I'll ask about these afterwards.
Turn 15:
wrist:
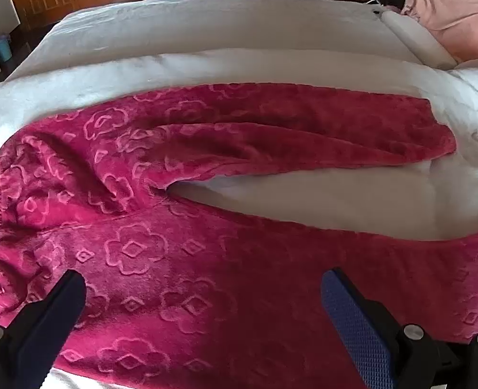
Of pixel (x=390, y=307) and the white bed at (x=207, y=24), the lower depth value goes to pixel (x=390, y=307).
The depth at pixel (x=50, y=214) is 39cm.
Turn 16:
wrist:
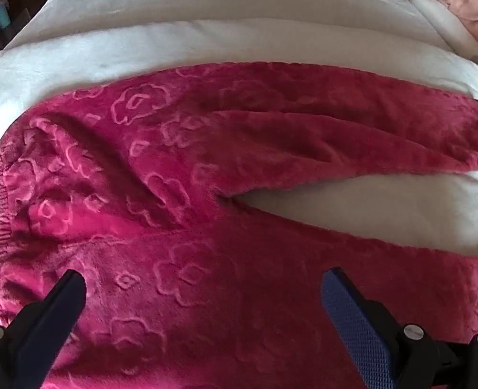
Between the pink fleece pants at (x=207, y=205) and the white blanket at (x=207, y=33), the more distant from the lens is the white blanket.
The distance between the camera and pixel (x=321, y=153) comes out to 35cm.
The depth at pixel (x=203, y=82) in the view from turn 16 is 40cm.
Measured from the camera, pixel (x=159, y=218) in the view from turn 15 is 39cm away.
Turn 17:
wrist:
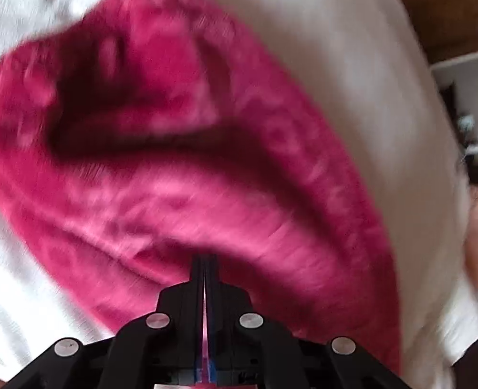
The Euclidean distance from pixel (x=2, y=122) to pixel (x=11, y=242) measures 9cm.
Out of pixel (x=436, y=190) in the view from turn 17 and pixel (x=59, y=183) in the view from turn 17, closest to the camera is pixel (x=59, y=183) in the view from turn 17.
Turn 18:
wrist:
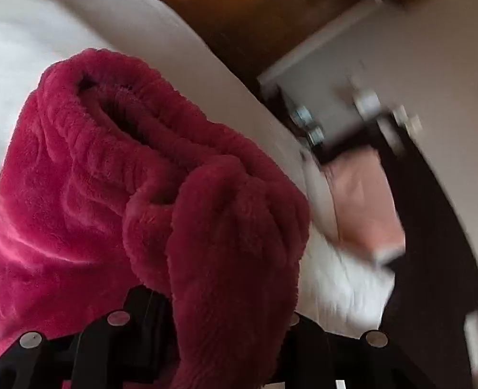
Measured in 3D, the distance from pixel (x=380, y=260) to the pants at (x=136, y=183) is 132cm.
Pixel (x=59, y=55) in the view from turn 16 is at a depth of 44cm.
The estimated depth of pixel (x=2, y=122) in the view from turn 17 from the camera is 12cm.
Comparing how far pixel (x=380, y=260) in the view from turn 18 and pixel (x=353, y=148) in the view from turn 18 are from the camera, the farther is pixel (x=353, y=148) in the view from turn 18.
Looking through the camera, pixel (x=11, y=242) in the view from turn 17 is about 15cm away.
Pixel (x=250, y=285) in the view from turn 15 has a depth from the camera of 35cm.
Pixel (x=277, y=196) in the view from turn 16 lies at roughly 35cm from the camera.
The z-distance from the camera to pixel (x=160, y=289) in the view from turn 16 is 30cm.
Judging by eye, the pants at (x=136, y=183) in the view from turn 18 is 9cm from the camera.
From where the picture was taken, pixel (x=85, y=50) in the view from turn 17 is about 15cm away.
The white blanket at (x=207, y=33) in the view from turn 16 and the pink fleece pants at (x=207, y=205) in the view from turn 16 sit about 34cm from each other.
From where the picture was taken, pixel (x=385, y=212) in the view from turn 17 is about 38cm away.
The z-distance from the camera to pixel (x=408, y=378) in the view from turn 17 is 48cm.
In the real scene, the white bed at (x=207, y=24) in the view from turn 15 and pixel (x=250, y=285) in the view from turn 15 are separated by 106cm, point to point.
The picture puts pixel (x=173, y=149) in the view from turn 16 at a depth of 33cm.
